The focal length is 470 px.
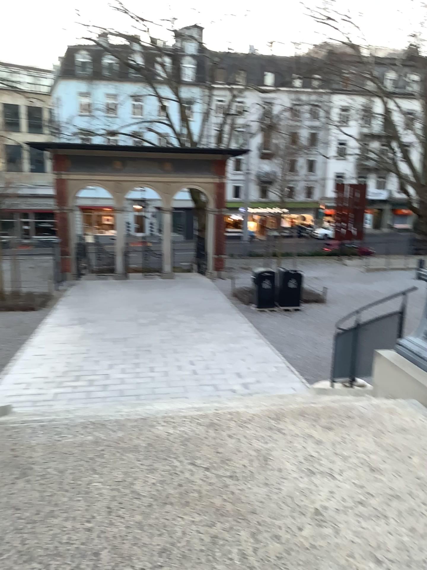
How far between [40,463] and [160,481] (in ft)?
2.39

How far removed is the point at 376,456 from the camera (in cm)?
287

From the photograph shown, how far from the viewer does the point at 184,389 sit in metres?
3.90

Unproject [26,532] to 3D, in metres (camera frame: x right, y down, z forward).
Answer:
(-0.86, 1.17, 2.18)

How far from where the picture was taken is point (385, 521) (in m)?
2.30

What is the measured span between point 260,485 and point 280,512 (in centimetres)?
23

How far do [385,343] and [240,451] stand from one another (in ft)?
7.42

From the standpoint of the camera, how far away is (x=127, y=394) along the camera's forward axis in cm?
373

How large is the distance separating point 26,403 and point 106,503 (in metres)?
1.46

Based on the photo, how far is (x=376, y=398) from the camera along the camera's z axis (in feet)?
12.2

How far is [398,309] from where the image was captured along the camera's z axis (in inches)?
184

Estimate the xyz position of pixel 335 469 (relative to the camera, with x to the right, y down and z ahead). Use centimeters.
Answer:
(71, 110, 272)

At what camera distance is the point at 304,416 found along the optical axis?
11.0 feet

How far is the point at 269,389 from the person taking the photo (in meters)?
4.08

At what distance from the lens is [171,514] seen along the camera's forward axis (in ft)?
7.60

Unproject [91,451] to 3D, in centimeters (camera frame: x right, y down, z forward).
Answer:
(-73, 104, 285)
